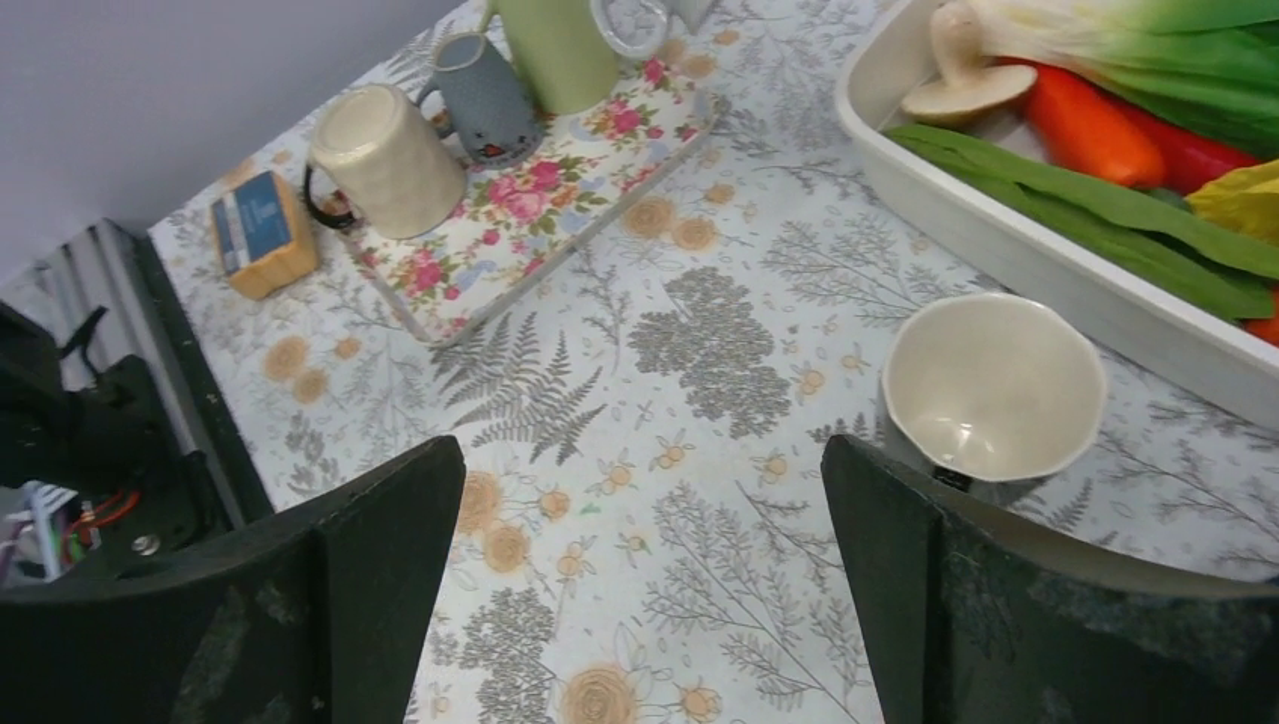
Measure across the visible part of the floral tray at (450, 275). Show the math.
True size ≈ 30.1 cm
Edge pixels: (381, 290), (720, 113)
Size in pixels = √((720 − 381)² + (290 − 113)²) = 382 px
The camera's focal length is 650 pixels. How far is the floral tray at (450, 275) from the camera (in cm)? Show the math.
Distance from the camera = focal length × true size ÷ size in pixels = 650 × 30.1 ÷ 382 = 51.2 cm
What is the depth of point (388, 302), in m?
0.49
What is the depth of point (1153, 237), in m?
0.33
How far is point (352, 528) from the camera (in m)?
0.10
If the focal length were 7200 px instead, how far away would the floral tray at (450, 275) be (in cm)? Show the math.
Distance from the camera = focal length × true size ÷ size in pixels = 7200 × 30.1 ÷ 382 = 567.3 cm
